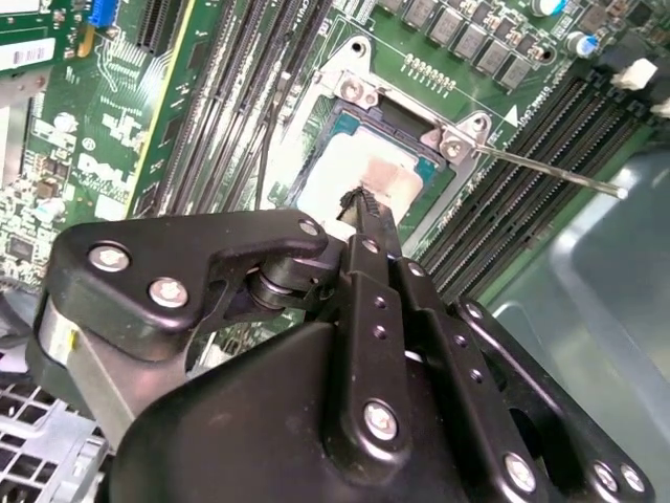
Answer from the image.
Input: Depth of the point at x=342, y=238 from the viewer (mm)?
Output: 143 millimetres
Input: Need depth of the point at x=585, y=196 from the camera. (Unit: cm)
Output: 18.1 centimetres
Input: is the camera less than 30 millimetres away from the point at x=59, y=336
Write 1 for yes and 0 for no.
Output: 0
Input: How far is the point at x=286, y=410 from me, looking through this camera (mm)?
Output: 66 millimetres
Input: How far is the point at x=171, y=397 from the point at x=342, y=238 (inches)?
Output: 3.5 inches
